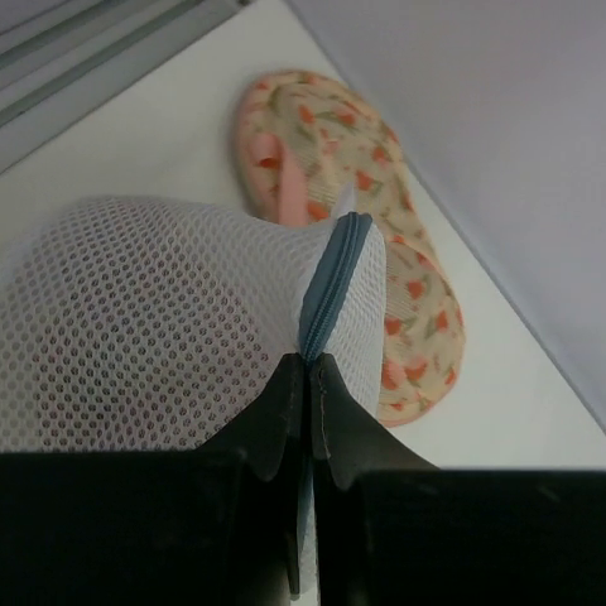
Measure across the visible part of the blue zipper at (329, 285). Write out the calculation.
Real span ≈ 1.2 cm
Endpoints: (310, 279), (346, 292)
Apparent span = sqrt((346 - 310)^2 + (292 - 279)^2) = 38 px
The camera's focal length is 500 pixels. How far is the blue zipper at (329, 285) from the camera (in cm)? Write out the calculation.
Distance = focal length * real span / apparent span = 500 * 1.2 / 38 = 15.8 cm
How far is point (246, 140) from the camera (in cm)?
36.0
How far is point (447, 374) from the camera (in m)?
0.45
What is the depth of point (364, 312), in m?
0.17
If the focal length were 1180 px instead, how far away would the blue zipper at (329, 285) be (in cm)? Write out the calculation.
Distance = focal length * real span / apparent span = 1180 * 1.2 / 38 = 37.3 cm
